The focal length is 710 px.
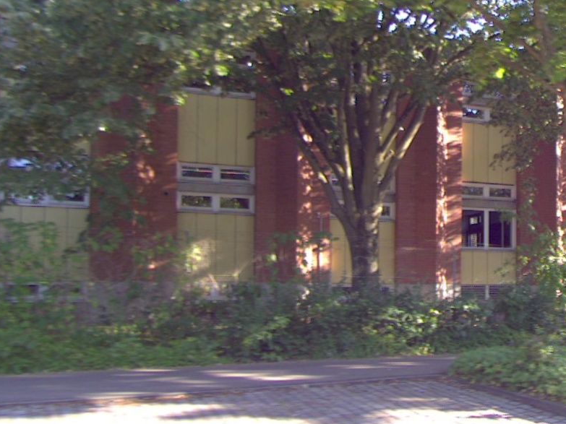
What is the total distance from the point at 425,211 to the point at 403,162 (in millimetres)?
1820

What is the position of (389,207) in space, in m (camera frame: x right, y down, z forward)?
(3.68, -0.18, 24.81)

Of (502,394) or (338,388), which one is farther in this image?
(338,388)

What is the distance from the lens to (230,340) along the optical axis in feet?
42.2

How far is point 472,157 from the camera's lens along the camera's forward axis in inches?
1002

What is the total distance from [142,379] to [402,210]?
1579cm

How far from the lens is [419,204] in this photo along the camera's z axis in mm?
24330

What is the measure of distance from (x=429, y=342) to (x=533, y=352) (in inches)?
182

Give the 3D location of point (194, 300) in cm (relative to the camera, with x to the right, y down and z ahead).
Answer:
(-159, 159, 1387)

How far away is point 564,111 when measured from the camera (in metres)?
9.18

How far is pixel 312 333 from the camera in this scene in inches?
517

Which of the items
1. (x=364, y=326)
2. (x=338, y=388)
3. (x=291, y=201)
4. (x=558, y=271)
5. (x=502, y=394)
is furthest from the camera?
(x=291, y=201)

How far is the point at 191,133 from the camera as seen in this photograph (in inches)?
937

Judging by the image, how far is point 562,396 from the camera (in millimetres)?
7786

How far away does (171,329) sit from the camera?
13.2m

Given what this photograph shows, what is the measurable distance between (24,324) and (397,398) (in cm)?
634

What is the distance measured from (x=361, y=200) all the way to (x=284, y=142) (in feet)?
20.2

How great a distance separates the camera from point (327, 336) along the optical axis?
1307 cm

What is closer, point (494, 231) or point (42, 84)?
point (42, 84)

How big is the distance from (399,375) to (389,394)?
1.52 meters

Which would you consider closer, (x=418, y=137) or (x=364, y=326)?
(x=364, y=326)

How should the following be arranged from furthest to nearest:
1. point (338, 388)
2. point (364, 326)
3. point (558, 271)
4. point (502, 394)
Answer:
point (558, 271), point (364, 326), point (338, 388), point (502, 394)

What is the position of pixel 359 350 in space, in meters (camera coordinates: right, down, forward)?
(1.39, 2.45, 13.01)
